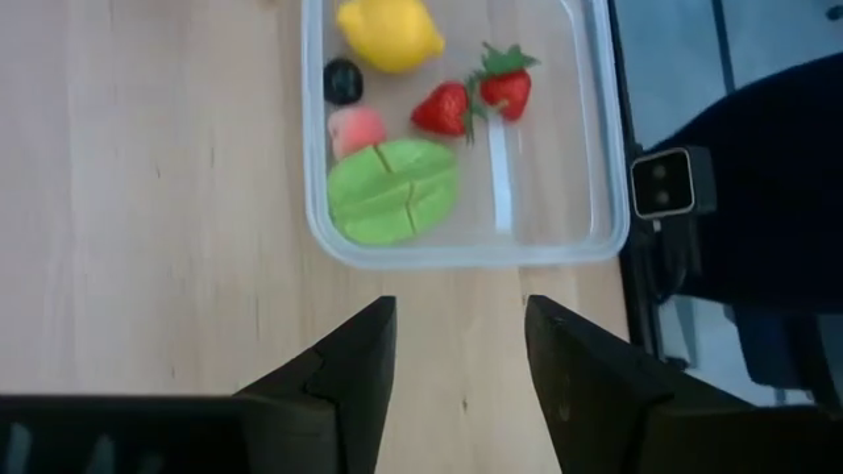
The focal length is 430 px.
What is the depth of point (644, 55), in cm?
116.3
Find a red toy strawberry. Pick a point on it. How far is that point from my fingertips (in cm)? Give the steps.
Where the fingertips would meet: at (465, 315), depth ~ 11.0 cm
Red toy strawberry: at (505, 79), depth ~ 27.3 cm
Ahead = object depth - fingertip depth = 27.3 - 11.0 = 16.3 cm
Right of the fingertips ~ 4.1 cm
Down from the fingertips ~ -12.3 cm
Total distance = sqrt(ahead**2 + right**2 + down**2) = sqrt(16.3**2 + 4.1**2 + (-12.3)**2) = 20.8 cm
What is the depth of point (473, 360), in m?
0.259
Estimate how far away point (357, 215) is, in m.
0.203
